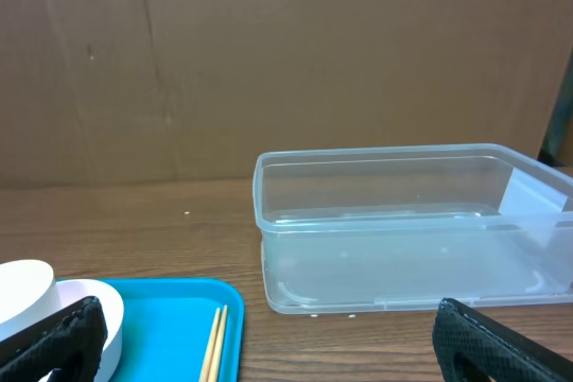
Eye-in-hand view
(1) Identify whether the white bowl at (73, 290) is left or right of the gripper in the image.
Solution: The white bowl at (73, 290) is positioned to the gripper's left.
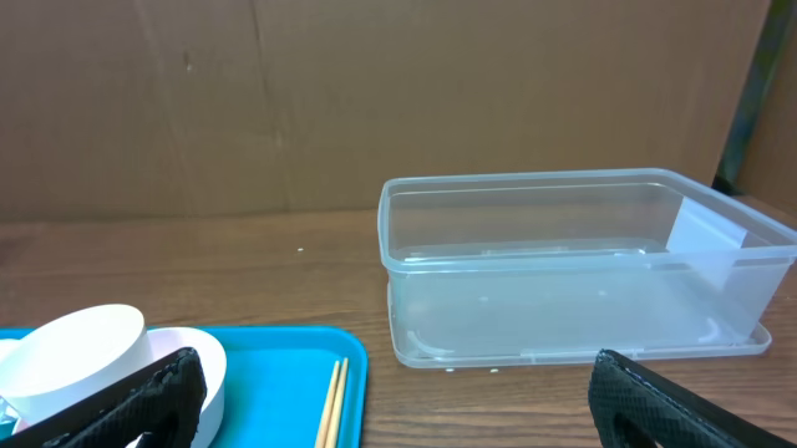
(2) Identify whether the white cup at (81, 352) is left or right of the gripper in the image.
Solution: The white cup at (81, 352) is positioned to the gripper's left.
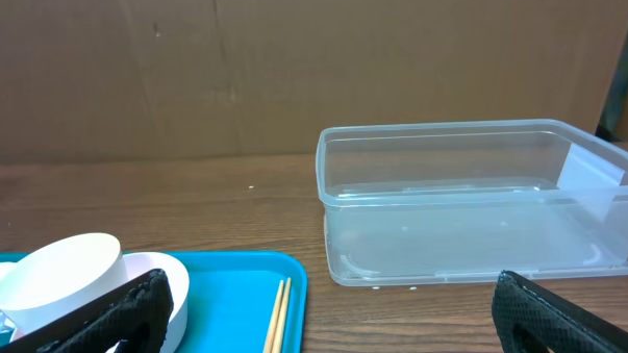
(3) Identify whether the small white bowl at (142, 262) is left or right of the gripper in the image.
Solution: The small white bowl at (142, 262) is positioned to the gripper's left.
